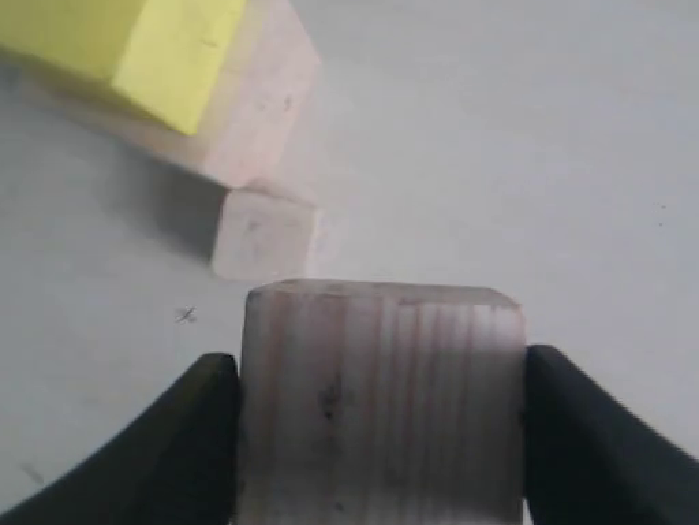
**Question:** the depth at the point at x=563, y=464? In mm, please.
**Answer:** 96 millimetres from the camera.

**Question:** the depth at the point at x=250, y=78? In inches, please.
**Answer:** It's about 9.9 inches away.

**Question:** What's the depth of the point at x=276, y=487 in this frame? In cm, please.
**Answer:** Roughly 7.8 centimetres from the viewpoint.

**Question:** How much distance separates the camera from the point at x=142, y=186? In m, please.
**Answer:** Close to 0.334 metres.

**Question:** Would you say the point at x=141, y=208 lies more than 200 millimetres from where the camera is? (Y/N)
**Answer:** Y

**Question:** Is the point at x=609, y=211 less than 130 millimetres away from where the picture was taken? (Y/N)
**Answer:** N

